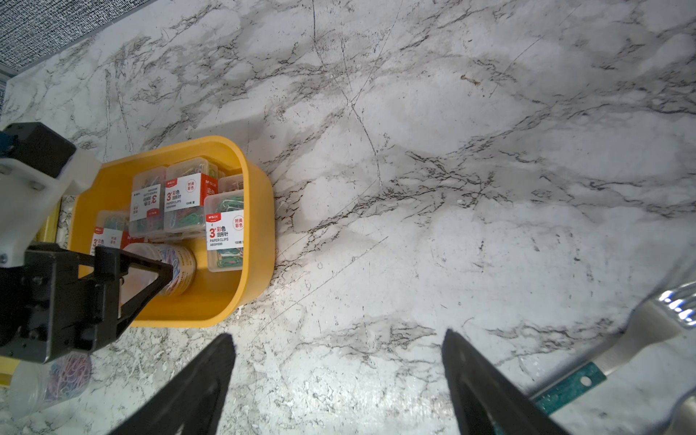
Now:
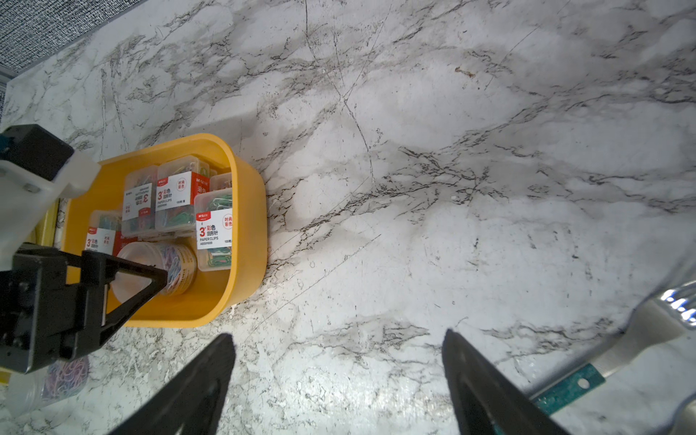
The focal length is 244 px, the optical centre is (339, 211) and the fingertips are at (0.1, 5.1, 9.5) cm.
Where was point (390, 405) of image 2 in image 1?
[398, 404]
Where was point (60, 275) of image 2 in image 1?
[72, 269]
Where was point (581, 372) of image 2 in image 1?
[583, 370]
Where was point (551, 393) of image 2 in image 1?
[555, 391]
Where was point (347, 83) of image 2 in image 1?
[354, 88]
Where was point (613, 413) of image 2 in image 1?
[614, 410]
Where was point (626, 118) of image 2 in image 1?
[625, 127]
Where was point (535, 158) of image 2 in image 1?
[539, 164]
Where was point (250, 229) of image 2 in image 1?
[259, 230]
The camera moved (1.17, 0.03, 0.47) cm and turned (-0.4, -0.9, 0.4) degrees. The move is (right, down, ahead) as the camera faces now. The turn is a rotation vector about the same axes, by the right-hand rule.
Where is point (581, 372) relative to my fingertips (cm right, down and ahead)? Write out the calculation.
In image 1: (583, 370)
Lens distortion: small
Corrected for the turn = (583, 370) rotated by (0.4, 0.9, -0.4) degrees = (591, 368)
Parallax in x = 591 - 581 = 10 px
Pixels from centre = 591 - 339 = 252 px
Depth = (focal length * move right - pixels from centre * move ahead) / parallax = (244 * 1.17 - 252 * 0.47) / 10 = (285.48 - 118.44) / 10 = 167.04 / 10 = 16.7 cm
Right of the camera: about 16.6 cm
Down from the camera: about 10.3 cm
From the fingertips = (right, down, depth) - fingertips = (16.6, 10.3, 16.7) - (0.1, 5.1, 9.5) = (16.5, 5.2, 7.2) cm
Between the fingers? no
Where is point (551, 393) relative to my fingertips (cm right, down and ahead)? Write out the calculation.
In image 1: (555, 391)
Lens distortion: small
Corrected for the turn = (555, 391) rotated by (0.4, 0.9, -0.4) degrees = (562, 389)
Parallax in x = 562 - 551 = 11 px
Pixels from centre = 562 - 339 = 223 px
Depth = (focal length * move right - pixels from centre * move ahead) / parallax = (244 * 1.17 - 223 * 0.47) / 11 = (285.48 - 104.81) / 11 = 180.67 / 11 = 16.4 cm
Right of the camera: about 14.3 cm
Down from the camera: about 11.5 cm
From the fingertips = (right, down, depth) - fingertips = (14.3, 11.5, 16.4) - (0.1, 5.1, 9.5) = (14.2, 6.4, 6.9) cm
Between the fingers? no
